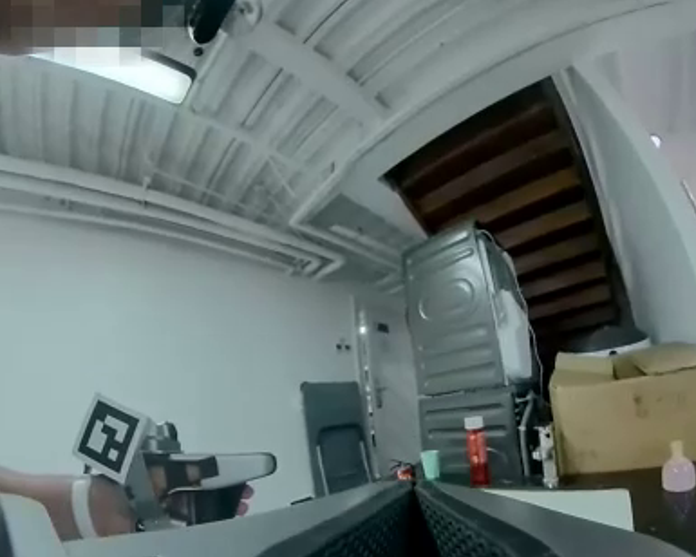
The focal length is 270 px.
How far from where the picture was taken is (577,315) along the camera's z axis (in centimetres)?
202.1

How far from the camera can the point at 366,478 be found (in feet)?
6.952

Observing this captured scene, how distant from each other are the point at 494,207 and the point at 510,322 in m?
1.142

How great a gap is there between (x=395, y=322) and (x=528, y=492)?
296.6 centimetres

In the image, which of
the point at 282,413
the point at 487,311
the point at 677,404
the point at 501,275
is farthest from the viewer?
the point at 282,413

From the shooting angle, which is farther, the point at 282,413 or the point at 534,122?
the point at 282,413

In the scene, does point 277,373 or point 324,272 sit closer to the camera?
point 277,373

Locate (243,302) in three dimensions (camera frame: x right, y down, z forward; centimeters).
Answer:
(-93.5, 19.3, 248.2)

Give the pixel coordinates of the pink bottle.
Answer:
[680, 465]

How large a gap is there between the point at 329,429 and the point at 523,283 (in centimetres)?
222.3

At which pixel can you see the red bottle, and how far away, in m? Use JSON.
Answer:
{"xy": [476, 449], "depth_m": 0.665}

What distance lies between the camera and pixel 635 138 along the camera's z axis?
725 millimetres

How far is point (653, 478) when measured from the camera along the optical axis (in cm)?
26.1

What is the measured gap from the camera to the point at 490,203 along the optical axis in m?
1.928

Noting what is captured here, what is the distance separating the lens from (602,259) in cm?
162.0

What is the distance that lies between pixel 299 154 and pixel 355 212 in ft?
2.478

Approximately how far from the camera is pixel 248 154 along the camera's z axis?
204.3cm

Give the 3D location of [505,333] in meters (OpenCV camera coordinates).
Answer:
(0.690, 0.226, 1.054)

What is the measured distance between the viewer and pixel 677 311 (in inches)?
25.58
